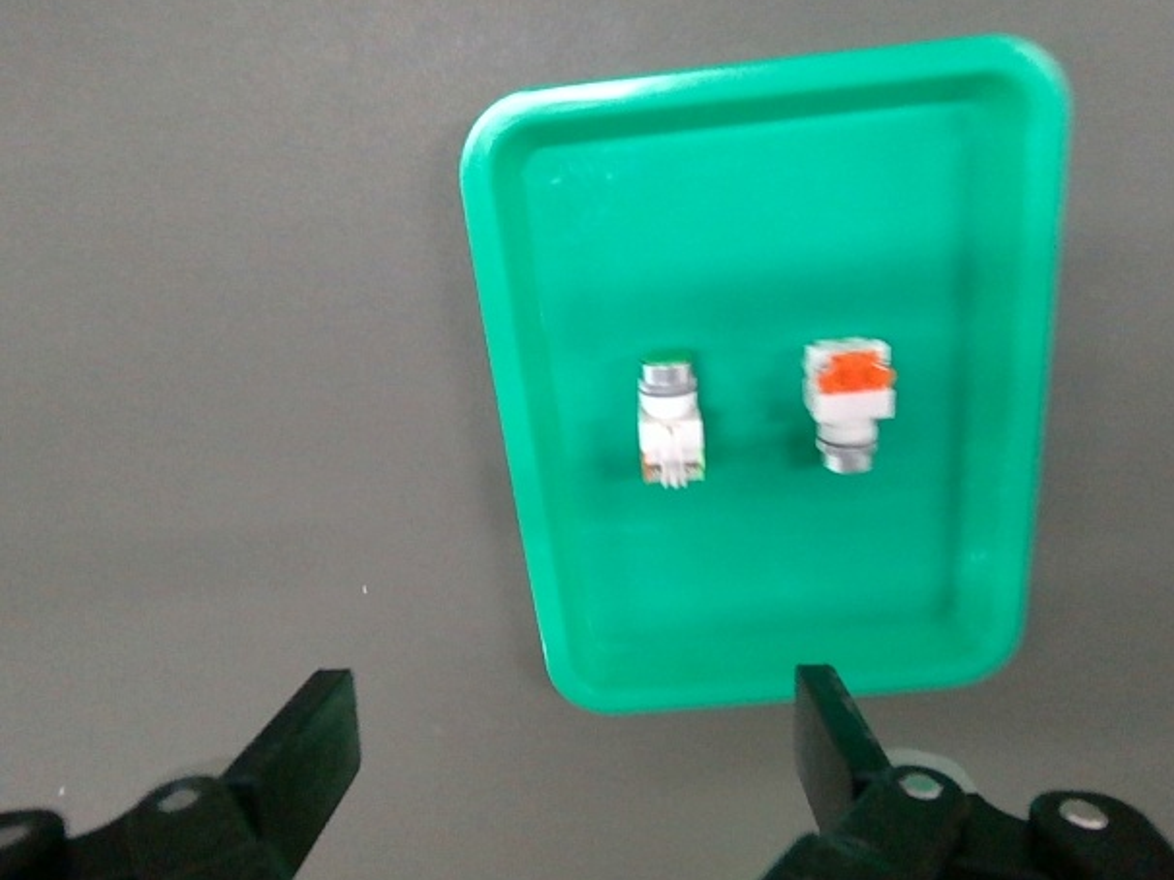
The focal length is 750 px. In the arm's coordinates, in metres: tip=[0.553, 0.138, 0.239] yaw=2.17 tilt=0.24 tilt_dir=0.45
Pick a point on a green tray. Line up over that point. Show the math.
Green tray: pixel (742, 212)
Spot straight below the gripper: (621, 401)
Offset right in the picture ≈ 0.060 m
Offset up in the picture ≈ 0.095 m
Picture right, in the arm's axes = (cos(yaw), sin(yaw)) = (cos(2.17), sin(2.17)) = (-0.564, 0.826)
Picture up, in the arm's axes = (-sin(yaw), cos(yaw)) = (-0.826, -0.564)
Move = offset right * picture right + offset up * picture up = 0.060 * (-0.564, 0.826) + 0.095 * (-0.826, -0.564) = (-0.112, -0.004) m
New position = tip + move = (0.553, 0.138) + (-0.112, -0.004) = (0.441, 0.134) m
Distance to move = sqrt((-0.112)^2 + (-0.004)^2) = 0.112 m
Lined up to begin with (within 0.02 m)? 0.112 >= 0.02, so no
